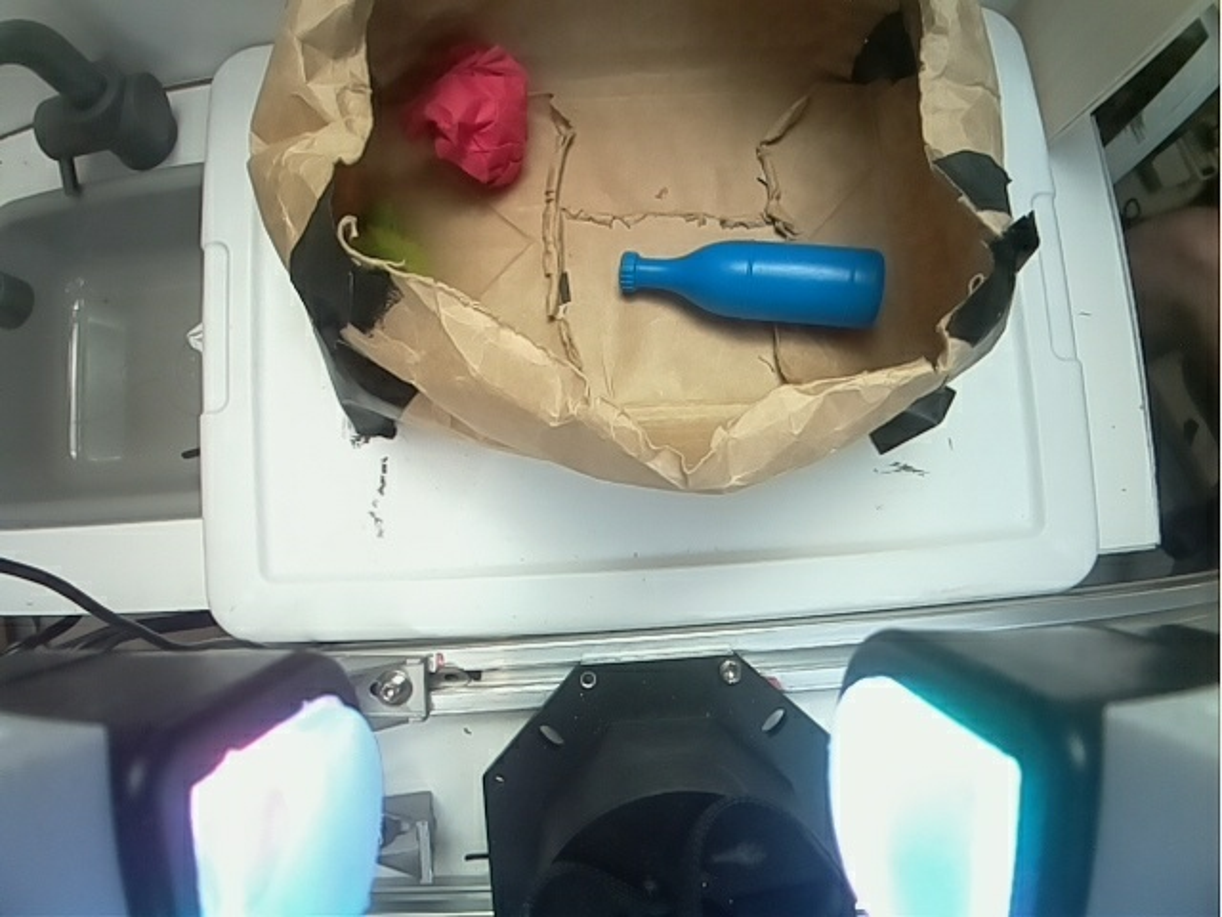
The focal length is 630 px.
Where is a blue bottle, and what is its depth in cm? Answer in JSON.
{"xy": [760, 281], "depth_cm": 26.4}
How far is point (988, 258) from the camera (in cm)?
16.4
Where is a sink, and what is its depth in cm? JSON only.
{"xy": [94, 342], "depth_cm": 35.1}
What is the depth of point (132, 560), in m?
0.303
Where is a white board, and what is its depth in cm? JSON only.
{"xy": [631, 553], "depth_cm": 28.1}
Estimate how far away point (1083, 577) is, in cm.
27.8
